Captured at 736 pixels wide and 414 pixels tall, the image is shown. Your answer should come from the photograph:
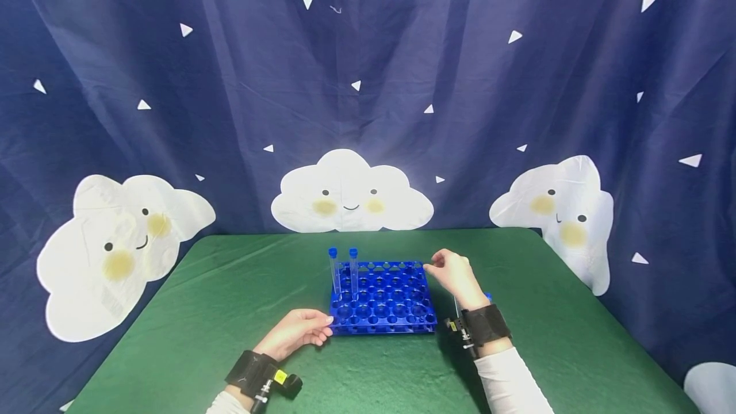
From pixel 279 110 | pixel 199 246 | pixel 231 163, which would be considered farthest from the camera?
pixel 199 246

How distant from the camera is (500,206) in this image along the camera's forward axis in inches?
30.74

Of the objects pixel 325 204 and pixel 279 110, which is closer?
pixel 279 110

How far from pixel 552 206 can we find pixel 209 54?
3.000 feet

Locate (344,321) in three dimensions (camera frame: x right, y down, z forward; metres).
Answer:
(-0.049, 0.246, 0.519)

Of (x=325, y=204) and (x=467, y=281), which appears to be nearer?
(x=467, y=281)

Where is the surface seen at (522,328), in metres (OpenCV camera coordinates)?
(0.303, 0.268, 0.534)

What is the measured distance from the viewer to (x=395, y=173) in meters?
0.71

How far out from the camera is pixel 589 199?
62.4 centimetres

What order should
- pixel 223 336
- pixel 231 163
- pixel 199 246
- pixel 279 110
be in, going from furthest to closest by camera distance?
pixel 199 246
pixel 231 163
pixel 279 110
pixel 223 336

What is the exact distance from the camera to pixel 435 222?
0.81 meters

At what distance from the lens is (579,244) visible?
66.5 cm

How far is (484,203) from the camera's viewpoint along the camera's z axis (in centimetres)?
77.4

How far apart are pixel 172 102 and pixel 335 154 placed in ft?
1.21

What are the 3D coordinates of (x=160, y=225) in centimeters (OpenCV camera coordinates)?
(-52.1, 5.3, 67.4)

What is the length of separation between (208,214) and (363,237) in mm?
456

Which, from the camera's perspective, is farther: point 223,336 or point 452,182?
point 452,182

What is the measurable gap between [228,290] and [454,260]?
1.676ft

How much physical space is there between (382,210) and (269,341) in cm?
45.1

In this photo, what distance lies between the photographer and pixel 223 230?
2.630 ft

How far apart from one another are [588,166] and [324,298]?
0.69 metres

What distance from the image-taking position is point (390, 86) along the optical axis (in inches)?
23.08

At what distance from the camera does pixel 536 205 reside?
0.78 metres
